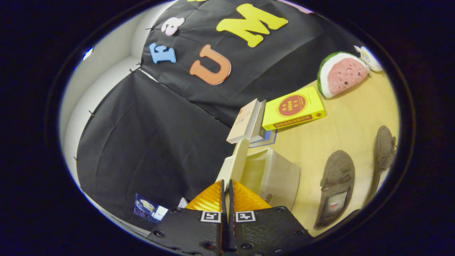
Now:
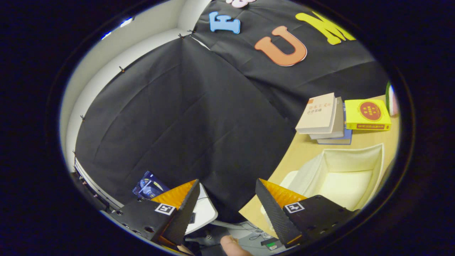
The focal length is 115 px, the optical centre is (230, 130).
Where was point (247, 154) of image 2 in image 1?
[210, 167]
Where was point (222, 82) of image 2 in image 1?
[172, 111]
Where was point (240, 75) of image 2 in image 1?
[185, 101]
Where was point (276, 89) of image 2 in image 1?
[218, 106]
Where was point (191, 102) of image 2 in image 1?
[152, 134]
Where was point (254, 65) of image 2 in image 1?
[193, 89]
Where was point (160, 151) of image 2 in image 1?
[142, 178]
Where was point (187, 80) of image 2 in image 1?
[145, 116]
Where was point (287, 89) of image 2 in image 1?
[226, 104]
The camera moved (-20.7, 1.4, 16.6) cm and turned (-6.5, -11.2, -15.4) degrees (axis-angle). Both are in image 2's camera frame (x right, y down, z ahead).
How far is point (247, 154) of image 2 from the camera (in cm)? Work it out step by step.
Same point in image 1: (210, 167)
Lens distortion: too large to triangulate
Estimated depth: about 90.8 cm
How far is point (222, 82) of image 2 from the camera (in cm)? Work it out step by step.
Same point in image 1: (172, 111)
Lens distortion: too large to triangulate
Estimated depth: about 85.0 cm
